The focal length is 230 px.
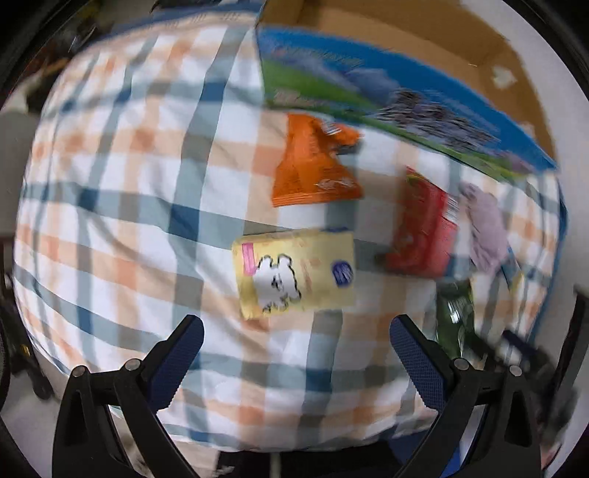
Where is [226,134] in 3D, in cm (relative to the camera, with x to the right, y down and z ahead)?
(-7.2, -11.9, 21.0)

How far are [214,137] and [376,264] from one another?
0.220 metres

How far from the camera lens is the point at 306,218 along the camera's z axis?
22.3 cm

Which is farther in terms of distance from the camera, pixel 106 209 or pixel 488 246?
pixel 488 246

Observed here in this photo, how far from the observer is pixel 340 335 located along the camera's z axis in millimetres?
235

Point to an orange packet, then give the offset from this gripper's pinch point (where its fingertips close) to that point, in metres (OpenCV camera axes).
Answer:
(313, 166), offset (0.019, -0.114, 0.078)

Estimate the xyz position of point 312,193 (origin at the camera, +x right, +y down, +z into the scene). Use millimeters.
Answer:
(18, -52, 211)

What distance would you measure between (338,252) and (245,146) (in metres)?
0.142

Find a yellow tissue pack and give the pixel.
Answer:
(295,272)

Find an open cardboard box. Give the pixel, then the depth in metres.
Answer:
(405, 85), 0.119 metres

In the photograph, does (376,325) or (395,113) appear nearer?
(395,113)

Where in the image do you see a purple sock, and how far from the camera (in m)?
(482, 228), 0.241 m

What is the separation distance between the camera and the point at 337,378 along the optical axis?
238mm

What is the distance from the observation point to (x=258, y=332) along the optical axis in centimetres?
22.3

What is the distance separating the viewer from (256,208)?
217 mm

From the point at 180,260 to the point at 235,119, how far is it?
161 mm

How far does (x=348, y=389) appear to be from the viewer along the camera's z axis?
0.239 meters

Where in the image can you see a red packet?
(423, 228)

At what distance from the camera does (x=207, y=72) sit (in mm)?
205

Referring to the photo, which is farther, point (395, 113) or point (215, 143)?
point (215, 143)

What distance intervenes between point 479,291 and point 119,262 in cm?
48.7

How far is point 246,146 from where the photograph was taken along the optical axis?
212 millimetres
